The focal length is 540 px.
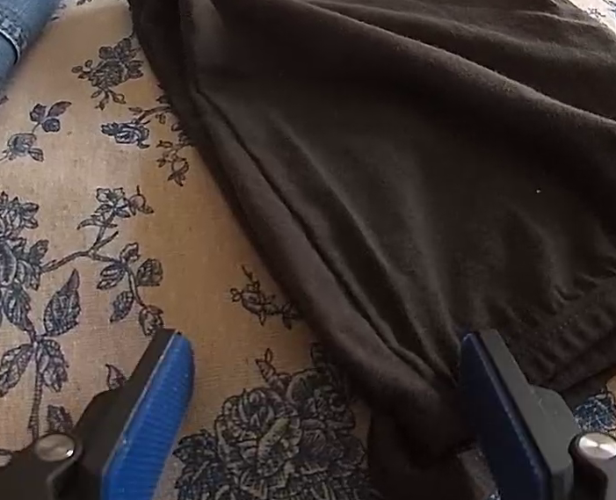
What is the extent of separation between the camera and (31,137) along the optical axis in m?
0.176

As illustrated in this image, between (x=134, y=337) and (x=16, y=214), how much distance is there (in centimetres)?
6.1

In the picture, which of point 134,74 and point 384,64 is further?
point 134,74

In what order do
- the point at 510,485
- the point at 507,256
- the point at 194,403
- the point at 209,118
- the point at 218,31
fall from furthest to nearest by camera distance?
the point at 218,31
the point at 209,118
the point at 507,256
the point at 194,403
the point at 510,485

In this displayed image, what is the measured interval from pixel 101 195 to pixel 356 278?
8.4cm

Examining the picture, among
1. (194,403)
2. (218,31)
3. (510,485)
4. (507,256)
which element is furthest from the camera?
(218,31)

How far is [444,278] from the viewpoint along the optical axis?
0.463 ft

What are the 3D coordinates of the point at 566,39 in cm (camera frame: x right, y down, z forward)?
(11.2, -9.0, 20.2)

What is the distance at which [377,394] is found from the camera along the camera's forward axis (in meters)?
0.121

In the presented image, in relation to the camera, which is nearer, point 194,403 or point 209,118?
point 194,403

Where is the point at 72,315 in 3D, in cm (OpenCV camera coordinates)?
(-6.3, 1.9, 13.5)

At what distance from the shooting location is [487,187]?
0.159m

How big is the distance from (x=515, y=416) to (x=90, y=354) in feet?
0.329

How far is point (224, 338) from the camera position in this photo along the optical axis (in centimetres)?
13.5

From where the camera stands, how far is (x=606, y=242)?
0.148 meters

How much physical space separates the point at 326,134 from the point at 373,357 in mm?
78

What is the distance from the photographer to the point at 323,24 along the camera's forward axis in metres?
0.185

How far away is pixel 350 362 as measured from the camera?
125 millimetres

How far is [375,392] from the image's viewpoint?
0.397 feet

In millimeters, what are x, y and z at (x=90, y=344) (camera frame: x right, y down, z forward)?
(-56, 25, 130)

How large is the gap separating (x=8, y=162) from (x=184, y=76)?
0.073 metres

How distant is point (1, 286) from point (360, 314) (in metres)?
0.101

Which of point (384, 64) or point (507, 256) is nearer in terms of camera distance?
point (507, 256)
